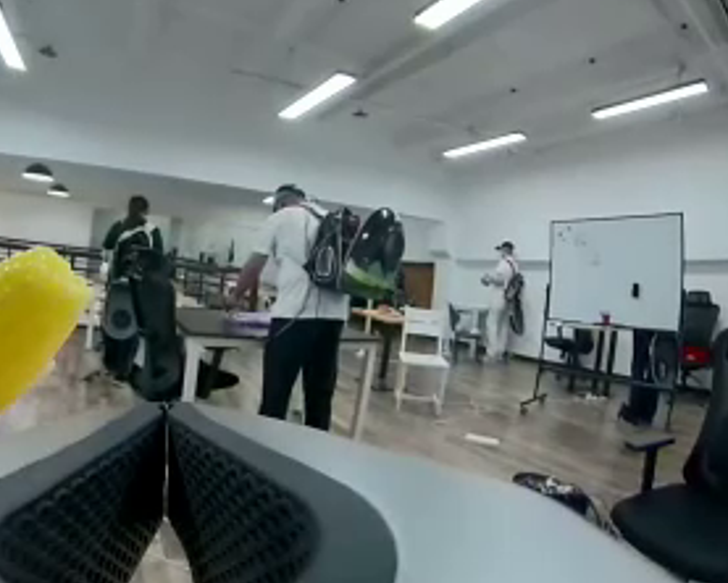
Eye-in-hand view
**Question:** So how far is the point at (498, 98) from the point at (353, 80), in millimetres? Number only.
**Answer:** 2307

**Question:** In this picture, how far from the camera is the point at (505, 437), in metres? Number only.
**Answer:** 3.284

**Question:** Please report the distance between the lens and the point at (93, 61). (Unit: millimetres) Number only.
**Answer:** 3439

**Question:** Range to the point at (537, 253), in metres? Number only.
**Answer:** 5.677

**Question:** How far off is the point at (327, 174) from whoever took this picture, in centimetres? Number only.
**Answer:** 524.0

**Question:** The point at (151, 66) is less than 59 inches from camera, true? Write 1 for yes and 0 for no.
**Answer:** 0

